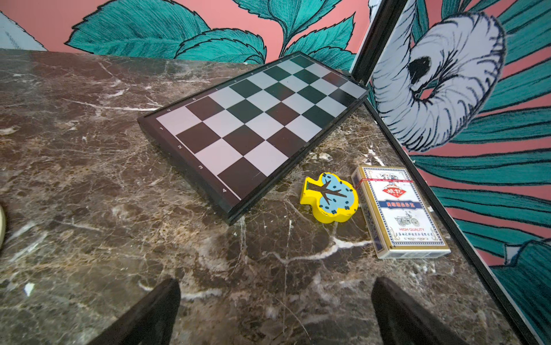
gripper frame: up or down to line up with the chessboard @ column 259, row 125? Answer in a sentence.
In gripper coordinates, the vertical direction toward the chessboard @ column 259, row 125 is up.
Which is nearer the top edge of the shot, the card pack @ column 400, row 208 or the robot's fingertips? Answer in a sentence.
The card pack @ column 400, row 208 is closer to the top edge than the robot's fingertips.
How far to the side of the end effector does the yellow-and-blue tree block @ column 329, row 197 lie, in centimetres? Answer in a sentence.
In the left-right direction, the yellow-and-blue tree block @ column 329, row 197 is displaced from the claw by 5.5 centimetres to the right.
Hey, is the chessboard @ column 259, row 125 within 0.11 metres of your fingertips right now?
no
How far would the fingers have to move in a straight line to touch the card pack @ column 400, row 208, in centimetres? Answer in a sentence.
The distance from the fingertips to the card pack @ column 400, row 208 is 15.9 centimetres.
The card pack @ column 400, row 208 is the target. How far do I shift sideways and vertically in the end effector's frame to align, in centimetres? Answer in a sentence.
In gripper coordinates, pointing the fingers straight at the card pack @ column 400, row 208 calls for a shift of 12.5 centimetres to the right and 2.3 centimetres down.
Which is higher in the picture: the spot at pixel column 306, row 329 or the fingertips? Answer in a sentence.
In the picture, the fingertips appear higher than the spot at pixel column 306, row 329.
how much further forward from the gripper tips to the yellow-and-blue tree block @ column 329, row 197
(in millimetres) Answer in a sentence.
Ignoring sideways offset, the yellow-and-blue tree block @ column 329, row 197 is ahead of the fingertips along the gripper's pointing direction by 101 millimetres.
